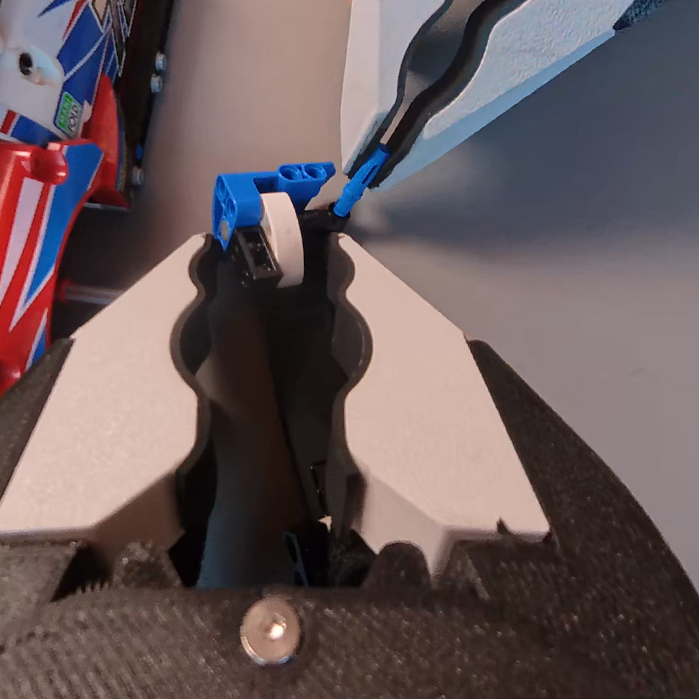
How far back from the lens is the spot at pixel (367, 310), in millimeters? Approximately 104mm.
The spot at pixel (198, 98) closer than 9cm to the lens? No.
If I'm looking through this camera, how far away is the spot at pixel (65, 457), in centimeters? Approximately 6.9cm.
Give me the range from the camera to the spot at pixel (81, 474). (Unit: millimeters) Approximately 67mm.
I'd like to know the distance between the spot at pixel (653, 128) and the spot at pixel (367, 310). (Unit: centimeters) Approximately 13.5cm.
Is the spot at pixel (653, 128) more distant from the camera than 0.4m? No.
